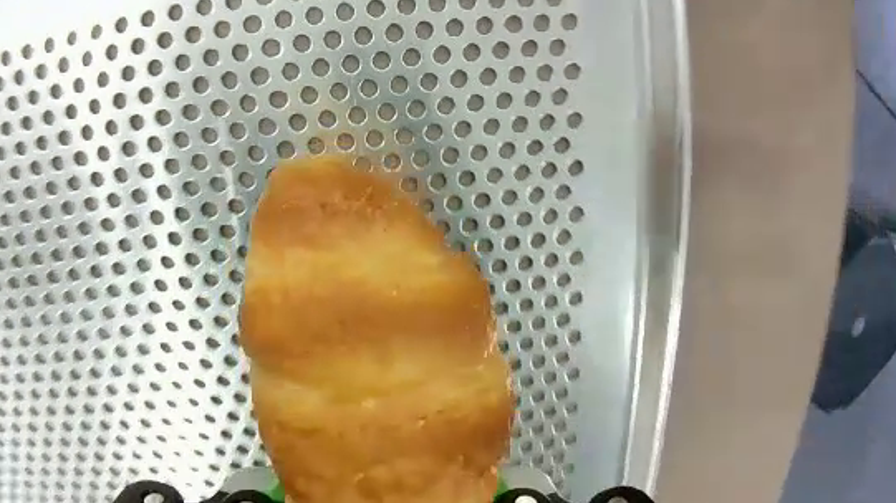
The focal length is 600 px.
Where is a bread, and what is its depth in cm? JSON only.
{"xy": [381, 374], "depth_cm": 9.1}
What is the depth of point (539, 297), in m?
0.180
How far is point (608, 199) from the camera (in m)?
0.170
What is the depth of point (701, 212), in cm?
17.4
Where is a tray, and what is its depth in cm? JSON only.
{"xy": [83, 110], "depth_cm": 15.1}
